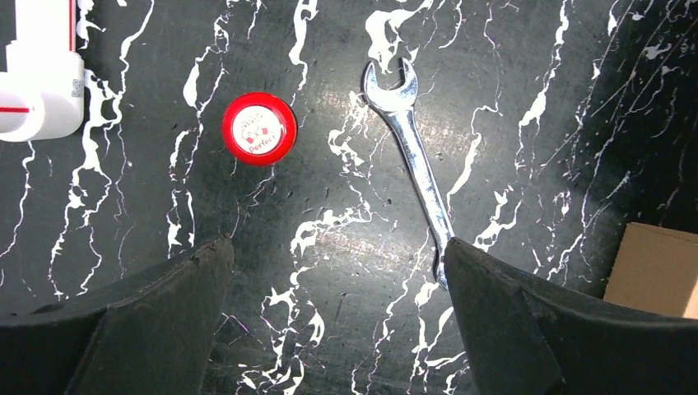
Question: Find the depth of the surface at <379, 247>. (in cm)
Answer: The estimated depth of the surface at <379, 247> from the camera is 26.9 cm.

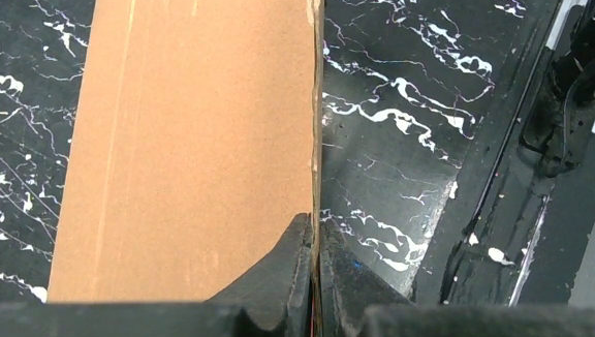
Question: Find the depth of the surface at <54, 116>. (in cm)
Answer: The estimated depth of the surface at <54, 116> from the camera is 53.0 cm.

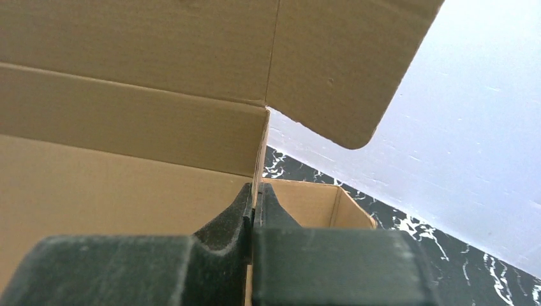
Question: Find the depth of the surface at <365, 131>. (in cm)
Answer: The estimated depth of the surface at <365, 131> from the camera is 10.6 cm.

